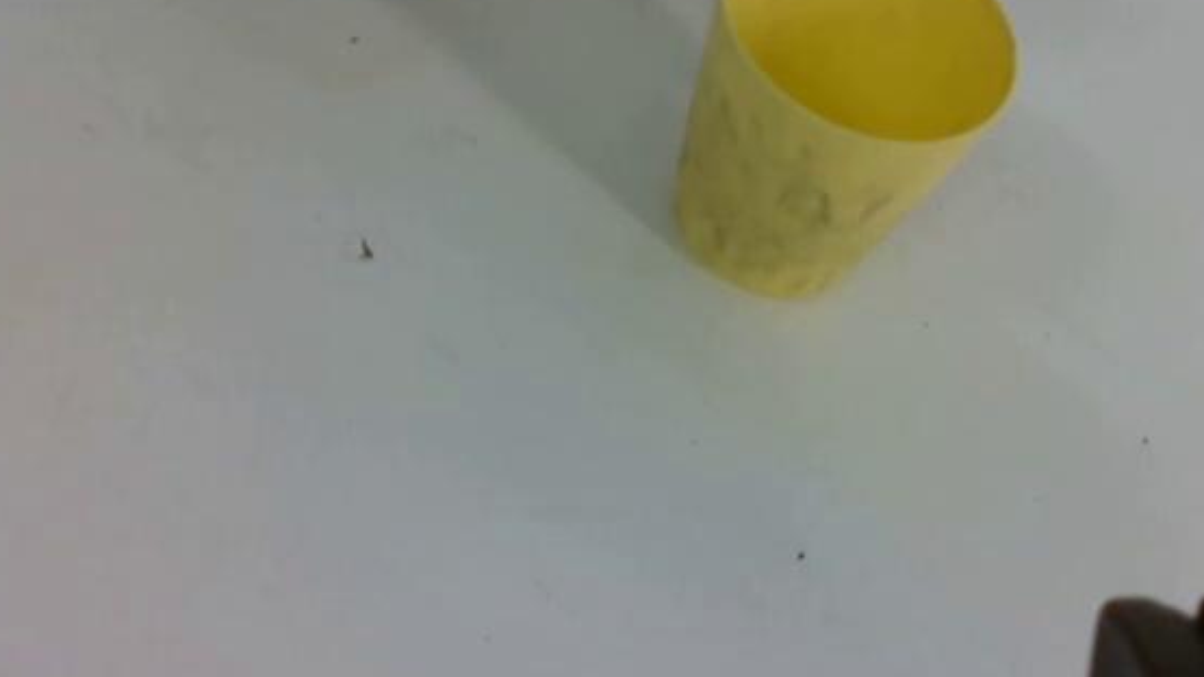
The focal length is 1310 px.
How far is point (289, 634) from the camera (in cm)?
29.5
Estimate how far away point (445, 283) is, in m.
0.352
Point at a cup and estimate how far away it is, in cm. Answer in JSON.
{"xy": [857, 64], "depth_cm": 37.0}
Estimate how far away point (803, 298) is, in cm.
37.8
